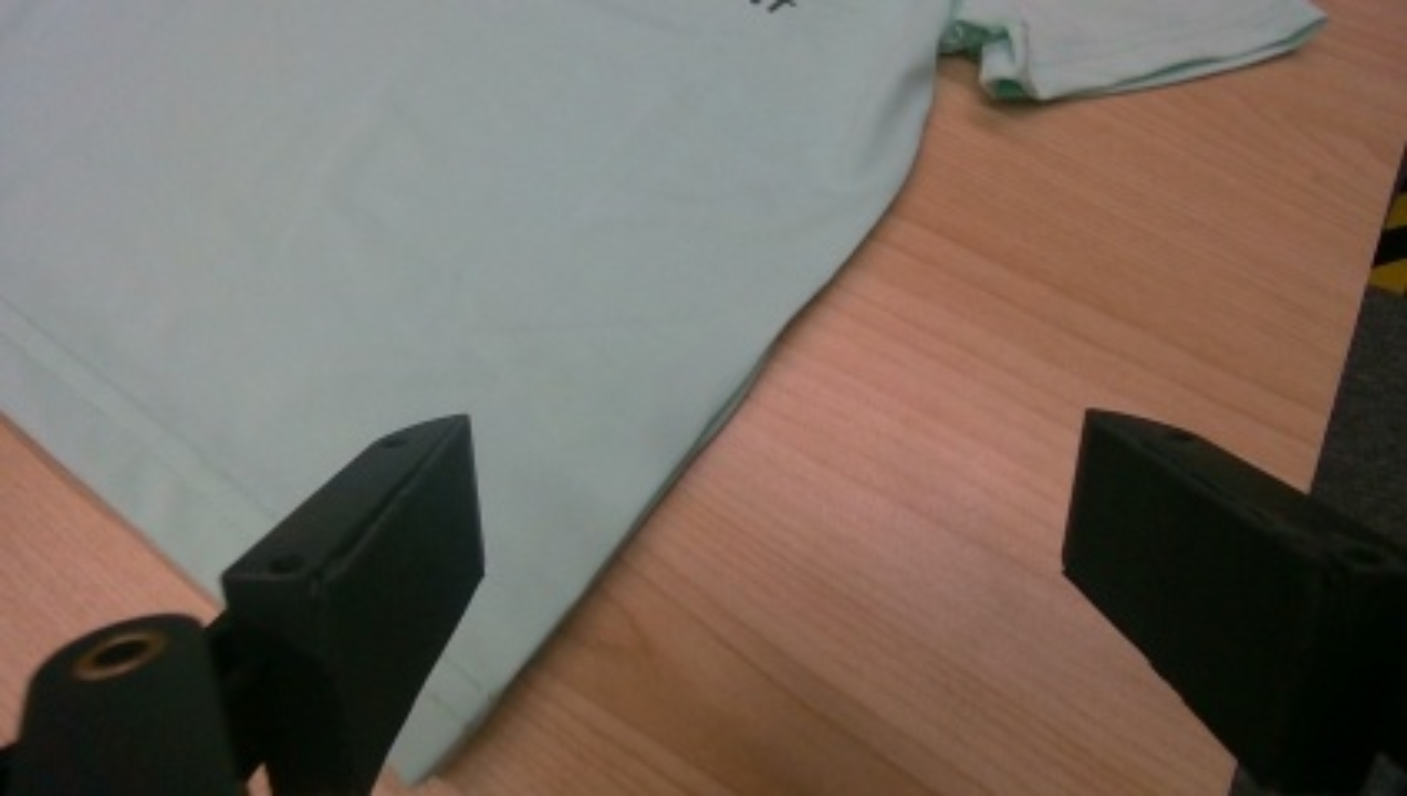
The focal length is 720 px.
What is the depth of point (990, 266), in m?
0.190
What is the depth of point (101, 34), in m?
0.225
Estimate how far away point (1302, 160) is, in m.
0.211
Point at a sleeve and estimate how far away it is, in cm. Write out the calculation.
Location: (1056, 48)
Edges: (944, 49), (1295, 49)
Size in the image = 1295 - 944 = 351 px
Actual size ≈ 11.7 cm
Depth = focal length × actual size / size in the image = 720 × 11.7 / 351 = 24.0 cm
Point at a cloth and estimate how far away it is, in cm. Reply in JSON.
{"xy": [379, 217], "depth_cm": 19.2}
